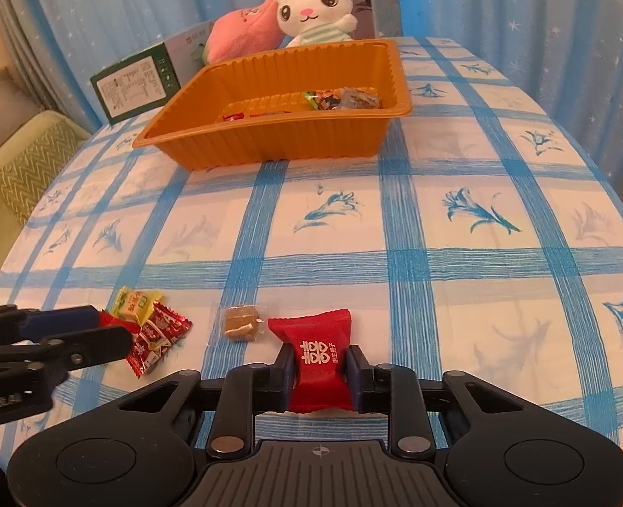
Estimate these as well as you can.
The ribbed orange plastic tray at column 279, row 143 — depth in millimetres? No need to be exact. About 286 millimetres.
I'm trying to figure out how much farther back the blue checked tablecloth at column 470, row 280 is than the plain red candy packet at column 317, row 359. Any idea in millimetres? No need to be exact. About 60 millimetres.
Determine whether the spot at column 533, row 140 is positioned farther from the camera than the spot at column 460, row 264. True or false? True.
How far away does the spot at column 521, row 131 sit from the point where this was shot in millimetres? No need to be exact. About 290 millimetres.
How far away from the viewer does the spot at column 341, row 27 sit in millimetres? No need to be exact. About 403 millimetres.
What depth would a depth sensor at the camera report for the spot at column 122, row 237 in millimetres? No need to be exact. About 294 millimetres.
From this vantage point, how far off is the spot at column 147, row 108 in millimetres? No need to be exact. About 536 millimetres.
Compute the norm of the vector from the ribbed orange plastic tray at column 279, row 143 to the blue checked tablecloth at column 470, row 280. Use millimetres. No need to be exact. About 203 millimetres.
